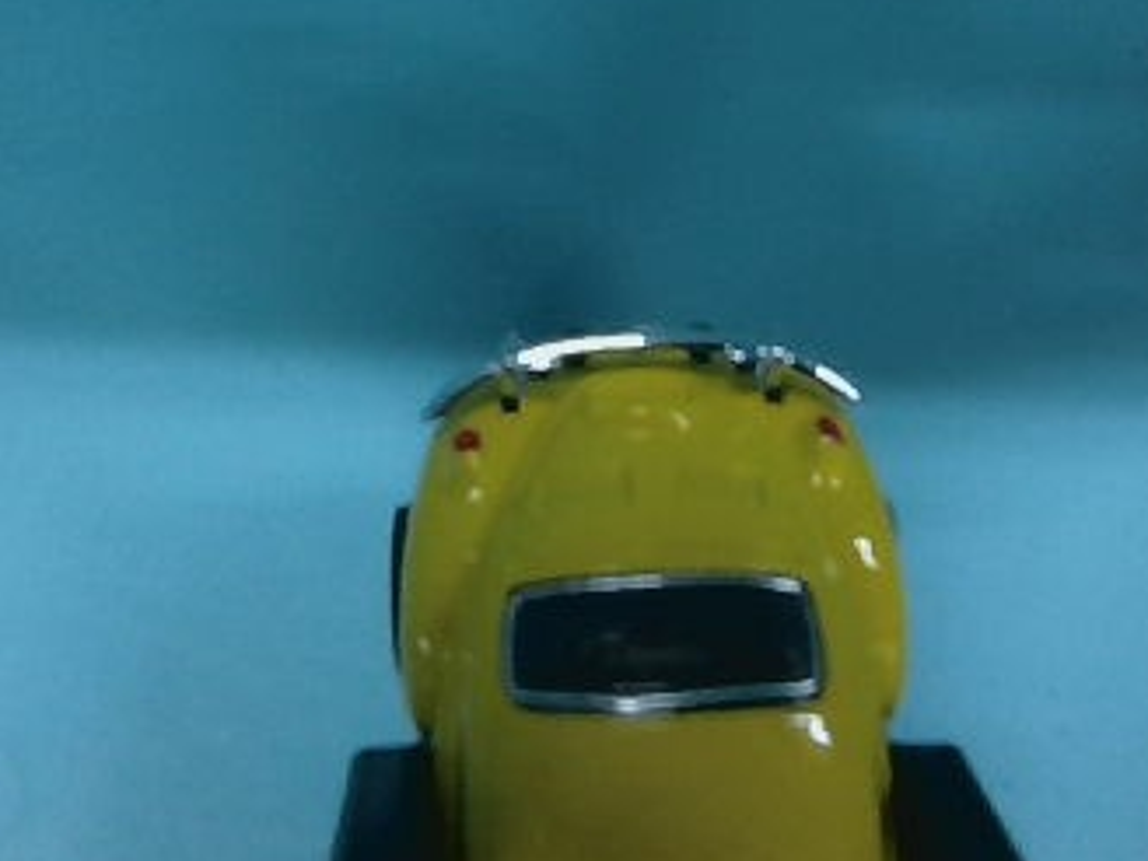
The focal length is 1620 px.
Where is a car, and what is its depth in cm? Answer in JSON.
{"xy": [649, 561], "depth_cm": 14.3}
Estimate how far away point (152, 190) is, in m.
0.18
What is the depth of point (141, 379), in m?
0.18
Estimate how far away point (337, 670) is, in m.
0.19
